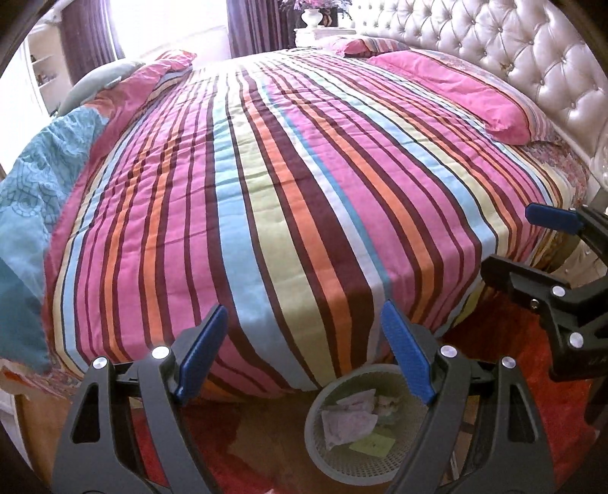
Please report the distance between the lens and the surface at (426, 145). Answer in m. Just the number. 0.308
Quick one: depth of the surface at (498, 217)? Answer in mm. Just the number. 230
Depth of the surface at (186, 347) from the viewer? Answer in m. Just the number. 0.074
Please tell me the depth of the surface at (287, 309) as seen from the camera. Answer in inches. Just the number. 7.5
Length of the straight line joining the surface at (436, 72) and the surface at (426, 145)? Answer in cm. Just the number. 52.6
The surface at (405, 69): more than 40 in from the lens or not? No
